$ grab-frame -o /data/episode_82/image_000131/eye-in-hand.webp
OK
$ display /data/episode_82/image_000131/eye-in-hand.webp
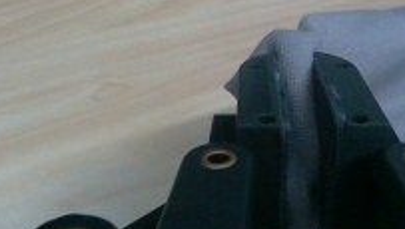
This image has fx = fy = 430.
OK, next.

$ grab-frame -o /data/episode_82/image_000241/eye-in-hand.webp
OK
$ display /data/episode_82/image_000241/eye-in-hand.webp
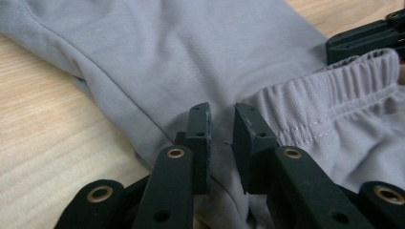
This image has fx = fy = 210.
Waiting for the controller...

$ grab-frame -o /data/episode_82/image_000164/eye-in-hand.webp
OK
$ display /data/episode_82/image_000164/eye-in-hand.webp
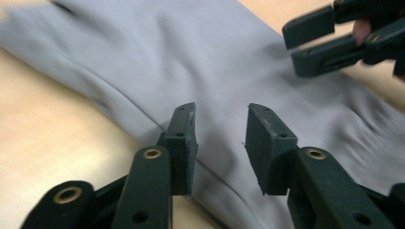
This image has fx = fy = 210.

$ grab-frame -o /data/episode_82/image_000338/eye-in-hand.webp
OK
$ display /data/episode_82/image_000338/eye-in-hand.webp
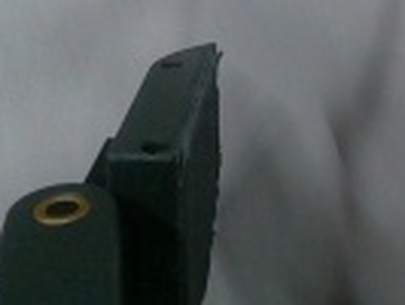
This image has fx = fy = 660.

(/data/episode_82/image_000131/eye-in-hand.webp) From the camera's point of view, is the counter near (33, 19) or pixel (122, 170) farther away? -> The counter near (33, 19) is more distant.
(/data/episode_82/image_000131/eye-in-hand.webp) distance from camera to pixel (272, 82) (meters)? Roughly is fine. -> Roughly 0.09 meters.
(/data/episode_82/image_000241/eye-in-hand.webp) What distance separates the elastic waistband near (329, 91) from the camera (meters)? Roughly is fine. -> 0.12 meters, roughly.
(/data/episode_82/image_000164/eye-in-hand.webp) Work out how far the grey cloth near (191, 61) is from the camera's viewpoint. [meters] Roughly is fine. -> About 0.19 meters from the camera.
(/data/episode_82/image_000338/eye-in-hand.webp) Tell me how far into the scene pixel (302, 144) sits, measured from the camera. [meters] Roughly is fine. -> That's 0.12 meters.
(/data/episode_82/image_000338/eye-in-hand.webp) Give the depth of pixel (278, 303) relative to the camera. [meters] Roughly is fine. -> I'd say 0.11 meters.
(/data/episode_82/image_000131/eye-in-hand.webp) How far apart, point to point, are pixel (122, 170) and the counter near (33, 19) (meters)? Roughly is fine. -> That's roughly 0.12 meters.
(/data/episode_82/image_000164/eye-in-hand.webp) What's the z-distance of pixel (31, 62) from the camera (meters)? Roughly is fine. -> Around 0.15 meters.
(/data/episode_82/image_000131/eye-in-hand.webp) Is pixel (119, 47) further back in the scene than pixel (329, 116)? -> Yes.
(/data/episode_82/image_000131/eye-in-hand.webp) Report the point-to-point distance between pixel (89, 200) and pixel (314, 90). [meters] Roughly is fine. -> It's about 0.15 meters.
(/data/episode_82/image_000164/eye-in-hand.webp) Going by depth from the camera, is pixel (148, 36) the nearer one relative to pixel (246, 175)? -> No.
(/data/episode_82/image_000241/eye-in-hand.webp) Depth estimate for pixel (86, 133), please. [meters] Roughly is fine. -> Close to 0.12 meters.
